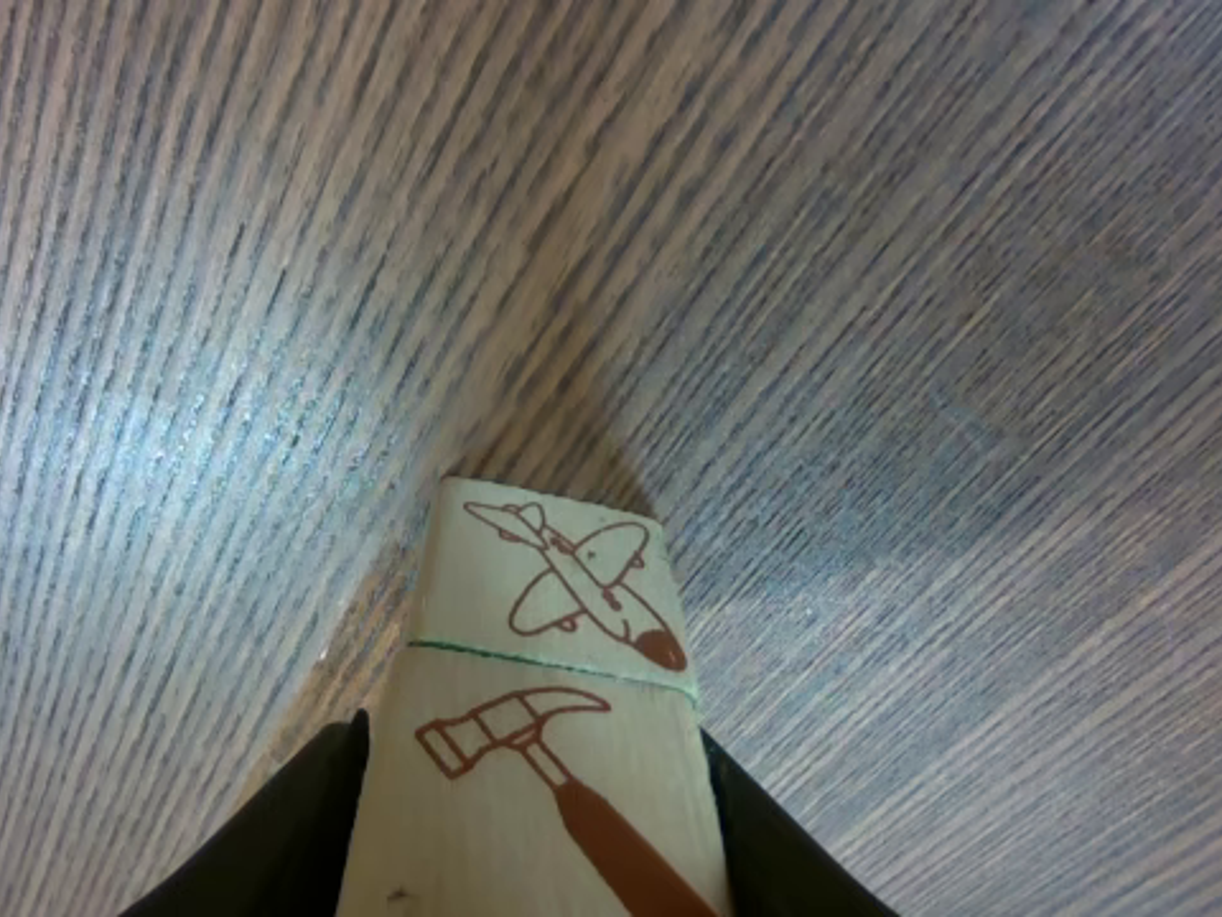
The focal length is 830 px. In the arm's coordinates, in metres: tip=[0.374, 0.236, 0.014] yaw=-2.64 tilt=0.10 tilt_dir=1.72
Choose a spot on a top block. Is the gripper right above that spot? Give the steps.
Top block: pixel (548, 582)
Going straight down, the gripper lands at: (519, 617)
Gap right in the image ≈ 0.003 m
Gap up in the image ≈ 0.021 m
Image right, in the arm's axes = (cos(yaw), sin(yaw)) = (cos(-2.64), sin(-2.64)) = (-0.877, -0.481)
Image up, in the arm's axes = (-sin(yaw), cos(yaw)) = (0.481, -0.877)
Move = gap right · image right + gap up · image up = 0.003 · (-0.877, -0.481) + 0.021 · (0.481, -0.877) = (0.007, -0.020) m
New position = tip + move = (0.374, 0.236) + (0.007, -0.020) = (0.381, 0.216) m
Distance to move = √(0.007² + (-0.020)²) = 0.021 m
Lined up (within 0.02 m)? 0.021 ≥ 0.02, so no
